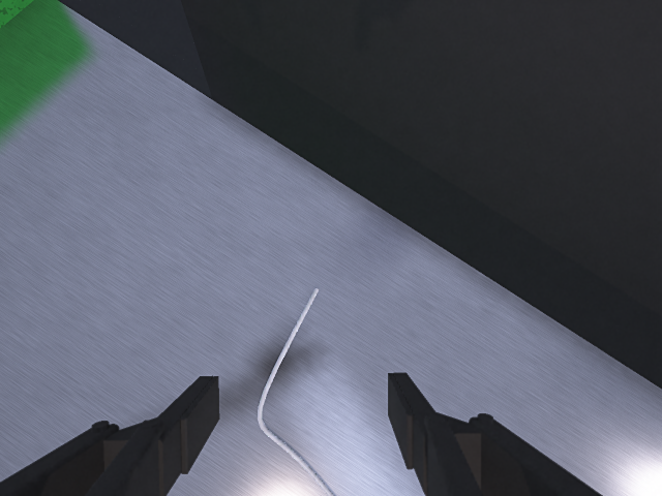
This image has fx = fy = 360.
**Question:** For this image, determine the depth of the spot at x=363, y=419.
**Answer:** 16.5 in

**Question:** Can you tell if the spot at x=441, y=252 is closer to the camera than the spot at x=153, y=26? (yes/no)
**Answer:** Yes

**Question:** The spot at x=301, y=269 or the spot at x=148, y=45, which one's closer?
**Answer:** The spot at x=301, y=269

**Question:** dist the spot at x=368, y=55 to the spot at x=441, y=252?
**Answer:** 13.7 in

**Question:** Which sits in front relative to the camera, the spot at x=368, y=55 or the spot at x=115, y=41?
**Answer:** The spot at x=115, y=41

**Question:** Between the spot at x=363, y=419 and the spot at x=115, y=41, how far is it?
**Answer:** 23.1 in

